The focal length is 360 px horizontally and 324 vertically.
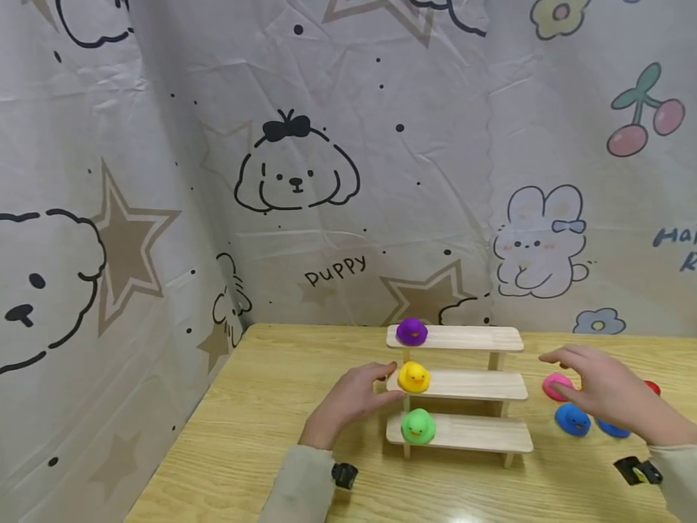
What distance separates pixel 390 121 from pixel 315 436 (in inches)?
20.67

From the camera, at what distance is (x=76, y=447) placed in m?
0.410

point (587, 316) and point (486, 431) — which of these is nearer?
point (486, 431)

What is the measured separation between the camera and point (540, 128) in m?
0.545

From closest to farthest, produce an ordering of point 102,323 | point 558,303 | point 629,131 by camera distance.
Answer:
point 102,323 < point 629,131 < point 558,303

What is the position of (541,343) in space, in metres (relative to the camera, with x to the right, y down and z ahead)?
(0.390, 0.185, 0.718)

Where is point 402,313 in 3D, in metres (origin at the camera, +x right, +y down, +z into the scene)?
(0.117, 0.127, 0.778)

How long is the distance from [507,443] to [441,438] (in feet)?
0.286

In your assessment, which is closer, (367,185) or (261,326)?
(367,185)

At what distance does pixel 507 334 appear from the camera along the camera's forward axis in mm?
545

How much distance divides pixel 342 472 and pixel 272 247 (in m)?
0.470

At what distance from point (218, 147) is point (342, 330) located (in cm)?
49.2

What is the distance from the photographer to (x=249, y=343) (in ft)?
2.657

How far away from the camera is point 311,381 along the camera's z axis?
2.283ft

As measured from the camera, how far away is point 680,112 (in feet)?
1.667

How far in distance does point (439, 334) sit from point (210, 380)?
0.462 meters

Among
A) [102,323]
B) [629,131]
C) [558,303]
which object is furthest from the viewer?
[558,303]

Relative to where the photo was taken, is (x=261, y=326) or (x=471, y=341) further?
(x=261, y=326)

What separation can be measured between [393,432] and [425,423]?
59mm

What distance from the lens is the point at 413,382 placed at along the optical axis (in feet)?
1.669

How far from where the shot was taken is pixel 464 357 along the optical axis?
0.688 metres

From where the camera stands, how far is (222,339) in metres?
0.728

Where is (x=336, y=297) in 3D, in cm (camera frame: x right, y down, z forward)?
(-2.7, 8.8, 79.3)
